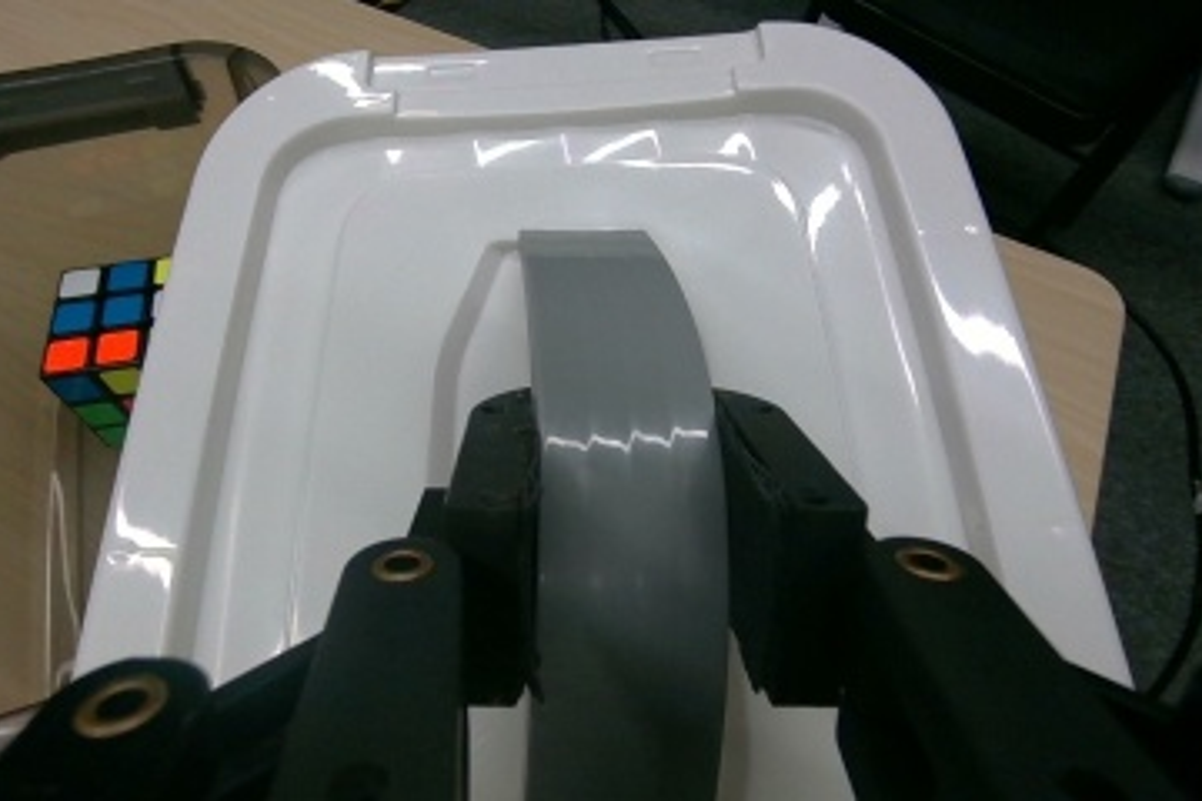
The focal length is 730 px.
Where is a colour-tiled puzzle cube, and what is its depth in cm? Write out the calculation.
Pixel: (108, 295)
Endpoints: (76, 415), (117, 263)
Apparent size = sqrt((117 - 76)^2 + (415 - 263)^2) = 157 px
Real size ≈ 6.3 cm
Distance from the camera = focal length * real size / apparent size = 730 * 6.3 / 157 = 29.3 cm
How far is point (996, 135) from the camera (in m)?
1.398
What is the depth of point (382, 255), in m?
0.192
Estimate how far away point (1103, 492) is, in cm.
100.9
